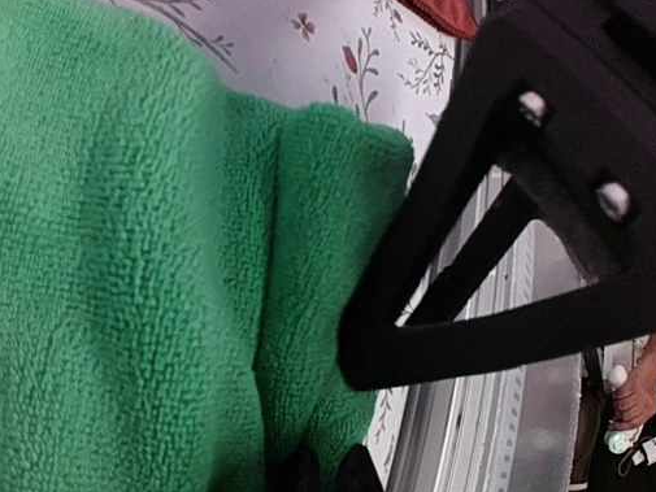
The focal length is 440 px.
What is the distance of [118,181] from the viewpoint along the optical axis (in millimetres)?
59

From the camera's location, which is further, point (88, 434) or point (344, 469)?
point (344, 469)

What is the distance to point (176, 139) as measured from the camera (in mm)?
64

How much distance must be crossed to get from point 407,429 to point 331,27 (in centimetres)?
17.1

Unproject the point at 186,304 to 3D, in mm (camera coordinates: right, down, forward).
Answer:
(-21, 9, 64)

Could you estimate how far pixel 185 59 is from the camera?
0.066m

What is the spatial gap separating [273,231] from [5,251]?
53 mm

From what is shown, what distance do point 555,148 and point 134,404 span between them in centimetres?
8.4

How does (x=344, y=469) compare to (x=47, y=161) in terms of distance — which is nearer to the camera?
(x=47, y=161)

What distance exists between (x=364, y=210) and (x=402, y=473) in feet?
0.485

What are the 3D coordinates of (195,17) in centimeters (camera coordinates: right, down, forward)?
(-3.4, -5.8, 9.9)

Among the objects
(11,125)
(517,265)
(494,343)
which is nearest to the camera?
(11,125)

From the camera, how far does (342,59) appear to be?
14.9 centimetres

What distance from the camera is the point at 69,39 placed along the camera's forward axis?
0.057m

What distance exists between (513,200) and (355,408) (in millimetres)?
77

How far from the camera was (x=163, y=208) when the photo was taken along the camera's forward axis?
6.2 cm

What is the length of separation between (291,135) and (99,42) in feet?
0.144

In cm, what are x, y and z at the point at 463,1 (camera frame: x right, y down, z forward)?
(9.1, -16.3, 25.7)

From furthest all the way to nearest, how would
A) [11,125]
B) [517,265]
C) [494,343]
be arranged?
1. [517,265]
2. [494,343]
3. [11,125]

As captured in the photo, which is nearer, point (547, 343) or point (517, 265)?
point (547, 343)

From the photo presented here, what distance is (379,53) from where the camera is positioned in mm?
171

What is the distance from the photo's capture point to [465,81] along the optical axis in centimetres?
7.4

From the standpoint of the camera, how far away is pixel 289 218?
0.089m
